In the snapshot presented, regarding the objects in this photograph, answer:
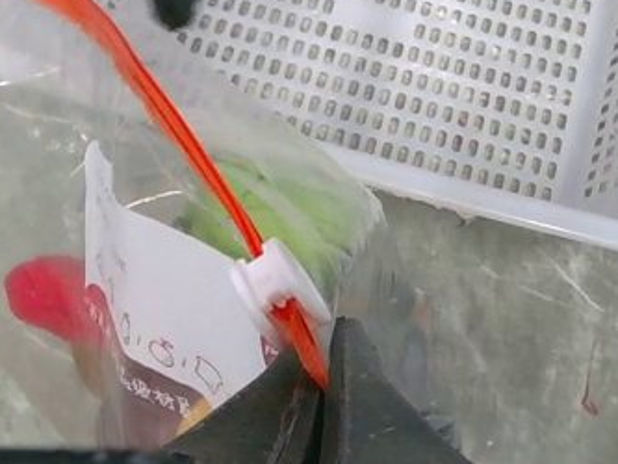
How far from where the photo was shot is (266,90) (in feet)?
1.425

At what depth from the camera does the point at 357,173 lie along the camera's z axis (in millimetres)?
309

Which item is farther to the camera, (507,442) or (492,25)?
(492,25)

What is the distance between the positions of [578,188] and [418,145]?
9.5cm

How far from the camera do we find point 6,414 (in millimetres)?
387

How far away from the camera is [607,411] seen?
1.258ft

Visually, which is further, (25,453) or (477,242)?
(477,242)

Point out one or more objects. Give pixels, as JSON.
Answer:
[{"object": "white slider", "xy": [271, 286]}]

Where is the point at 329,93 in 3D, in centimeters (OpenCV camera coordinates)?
(1.3, -8.1, 42.8)

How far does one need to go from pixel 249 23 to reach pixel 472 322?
0.718 ft

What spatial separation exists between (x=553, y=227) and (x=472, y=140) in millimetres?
129

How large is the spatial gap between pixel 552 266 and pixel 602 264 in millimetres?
29

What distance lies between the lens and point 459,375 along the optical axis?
38.9 centimetres

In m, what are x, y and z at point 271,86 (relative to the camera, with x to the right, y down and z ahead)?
(-0.021, -0.086, 0.434)

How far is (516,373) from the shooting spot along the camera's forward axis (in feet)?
1.276

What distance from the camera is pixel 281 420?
3.60 inches

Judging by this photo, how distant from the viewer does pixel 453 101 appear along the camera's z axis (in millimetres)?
425
